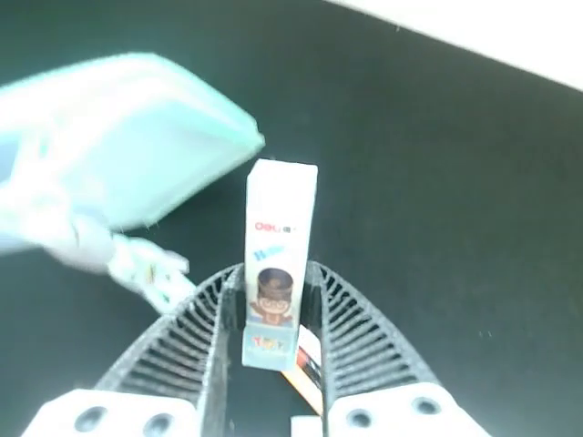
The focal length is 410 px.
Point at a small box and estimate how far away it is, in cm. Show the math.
Pixel: (281, 228)
Opposite edges: (244, 262), (305, 269)
Apparent size = sqrt((305 - 244)^2 + (269 - 262)^2) = 61 px
Physical size: about 1.8 cm
Distance from the camera = focal length * physical size / apparent size = 410 * 1.8 / 61 = 12.1 cm
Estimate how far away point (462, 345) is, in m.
0.306
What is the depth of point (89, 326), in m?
0.337
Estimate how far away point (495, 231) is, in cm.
34.3
